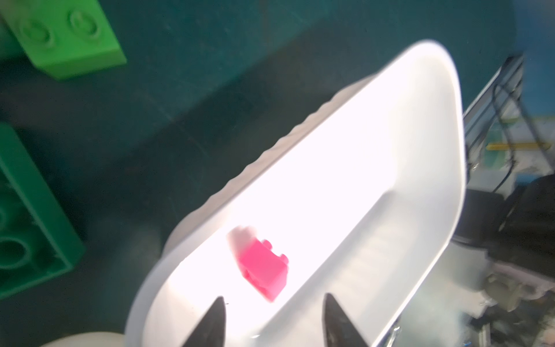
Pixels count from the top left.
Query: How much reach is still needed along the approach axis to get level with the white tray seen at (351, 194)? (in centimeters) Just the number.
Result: 10.8
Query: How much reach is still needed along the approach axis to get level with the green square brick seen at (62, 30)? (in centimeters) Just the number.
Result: 3.3
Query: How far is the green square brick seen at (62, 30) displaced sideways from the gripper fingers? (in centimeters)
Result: 8.2 left
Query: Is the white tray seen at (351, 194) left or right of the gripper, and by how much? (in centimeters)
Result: 7.9 right
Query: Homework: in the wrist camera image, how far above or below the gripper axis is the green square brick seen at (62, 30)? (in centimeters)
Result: 10.4 up
